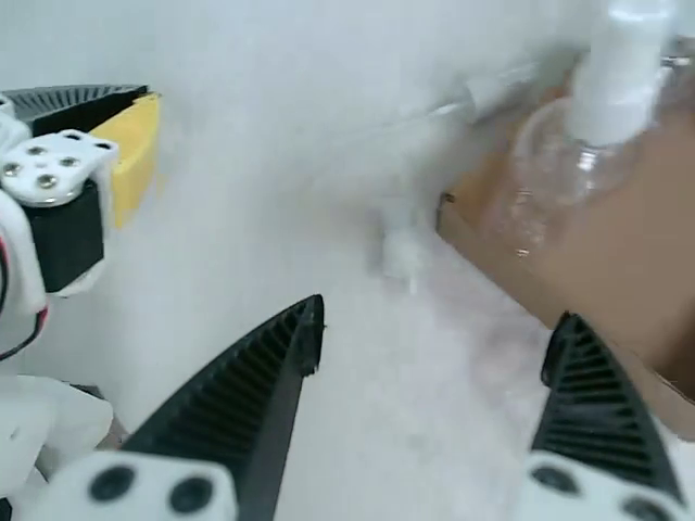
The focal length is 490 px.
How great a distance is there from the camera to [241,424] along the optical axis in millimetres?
91

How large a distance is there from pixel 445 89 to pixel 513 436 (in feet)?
0.639

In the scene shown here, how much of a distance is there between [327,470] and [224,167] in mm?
174

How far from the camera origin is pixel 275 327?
0.123 m

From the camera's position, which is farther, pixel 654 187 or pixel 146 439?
pixel 654 187

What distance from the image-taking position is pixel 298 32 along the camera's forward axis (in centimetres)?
31.0

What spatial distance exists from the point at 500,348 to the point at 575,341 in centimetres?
13.5

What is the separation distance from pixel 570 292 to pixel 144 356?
22.0 centimetres

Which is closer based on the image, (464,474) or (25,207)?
(25,207)

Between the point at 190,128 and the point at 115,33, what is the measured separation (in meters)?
0.094

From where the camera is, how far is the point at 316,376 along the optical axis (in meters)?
0.245

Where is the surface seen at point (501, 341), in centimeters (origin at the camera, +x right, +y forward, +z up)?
(7.3, 24.5, -4.0)

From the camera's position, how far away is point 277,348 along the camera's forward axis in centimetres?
11.6

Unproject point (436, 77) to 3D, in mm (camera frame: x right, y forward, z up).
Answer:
(48, 294, 110)

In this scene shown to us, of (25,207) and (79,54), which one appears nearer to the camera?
(25,207)

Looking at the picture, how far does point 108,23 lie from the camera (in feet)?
1.063

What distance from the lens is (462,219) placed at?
0.238m

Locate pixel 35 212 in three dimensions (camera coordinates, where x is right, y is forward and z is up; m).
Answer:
(-0.085, 0.131, 0.013)

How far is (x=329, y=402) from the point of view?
241 millimetres

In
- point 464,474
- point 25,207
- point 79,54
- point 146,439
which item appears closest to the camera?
point 146,439

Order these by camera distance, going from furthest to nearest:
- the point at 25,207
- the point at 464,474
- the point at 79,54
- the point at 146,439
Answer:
1. the point at 79,54
2. the point at 464,474
3. the point at 25,207
4. the point at 146,439

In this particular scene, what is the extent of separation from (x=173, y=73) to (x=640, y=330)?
30.3 cm

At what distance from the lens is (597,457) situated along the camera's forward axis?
0.079 meters
